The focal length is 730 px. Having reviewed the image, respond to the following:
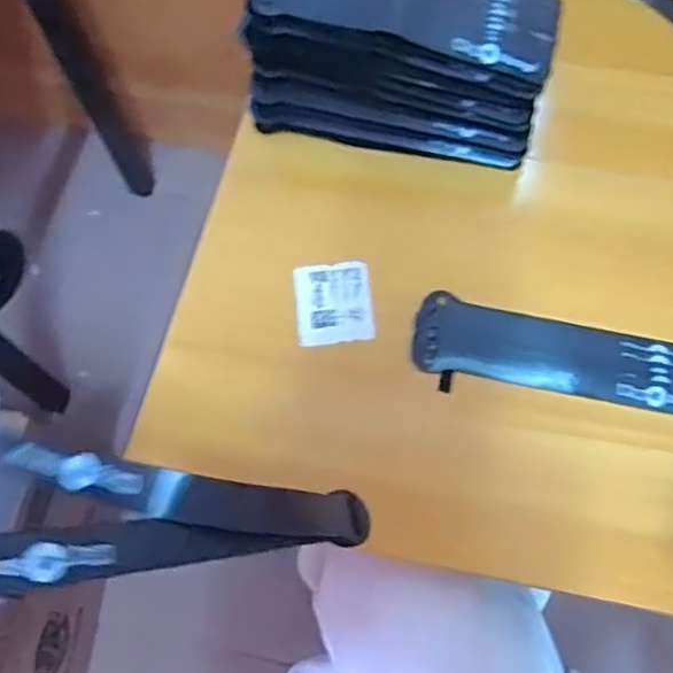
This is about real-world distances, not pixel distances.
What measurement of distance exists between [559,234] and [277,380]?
23.6 cm

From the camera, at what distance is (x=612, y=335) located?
0.467 meters

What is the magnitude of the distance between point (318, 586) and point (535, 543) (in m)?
0.148

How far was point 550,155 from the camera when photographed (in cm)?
54.2

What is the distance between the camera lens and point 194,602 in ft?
2.890

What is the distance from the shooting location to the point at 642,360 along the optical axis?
18.00 inches

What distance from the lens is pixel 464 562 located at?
0.442 meters

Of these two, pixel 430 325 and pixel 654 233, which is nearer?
pixel 430 325

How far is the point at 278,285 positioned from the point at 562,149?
24.1 cm

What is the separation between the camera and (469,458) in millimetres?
451

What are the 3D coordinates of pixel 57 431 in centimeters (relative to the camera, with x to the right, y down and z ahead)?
(-38.2, 13.1, 103.5)

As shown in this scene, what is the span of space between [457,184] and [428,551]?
26.8 centimetres

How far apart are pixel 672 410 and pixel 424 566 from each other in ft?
0.600

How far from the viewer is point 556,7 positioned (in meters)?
0.483

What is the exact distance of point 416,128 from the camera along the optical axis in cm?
52.6

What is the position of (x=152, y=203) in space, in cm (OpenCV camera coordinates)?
(-28.0, -20.3, 113.9)

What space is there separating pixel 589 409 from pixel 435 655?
176 millimetres

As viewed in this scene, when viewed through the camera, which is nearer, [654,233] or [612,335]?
[612,335]

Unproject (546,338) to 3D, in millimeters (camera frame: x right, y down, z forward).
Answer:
(139, 1, 471)

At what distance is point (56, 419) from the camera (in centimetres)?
103.9
